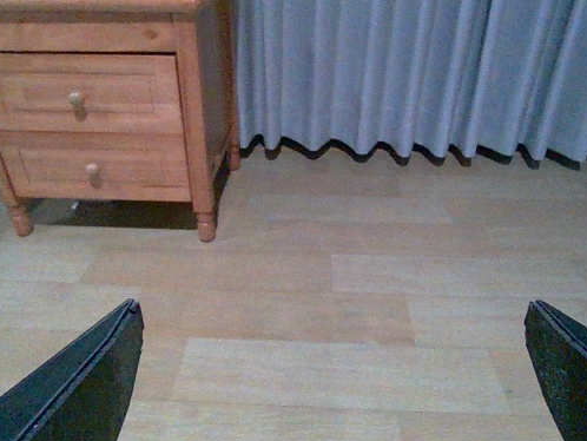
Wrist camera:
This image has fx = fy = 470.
How far into the scene is the spot at pixel 162,114, counting from the camera? Report lengths in metres. Number only.
=> 0.854
Which of these two is further from the camera: the spot at pixel 46,24, the spot at pixel 349,238?
=> spot at pixel 349,238
Am I right that the spot at pixel 545,138 is closer to the camera than the spot at pixel 178,153, or not?
=> no
Need depth of the spot at pixel 312,428 from the camera. Report lengths in metres. Number only.
=> 0.659
how far between the spot at pixel 312,428 and the spot at pixel 459,139
Report lengths in metres. Number only.
=> 0.935
distance from camera to the spot at pixel 459,139? Report lengths in metres. Number only.
=> 1.305
distance the spot at pixel 178,153 and the spot at pixel 46,24
Report lengths in metres. Number only.
=> 0.307
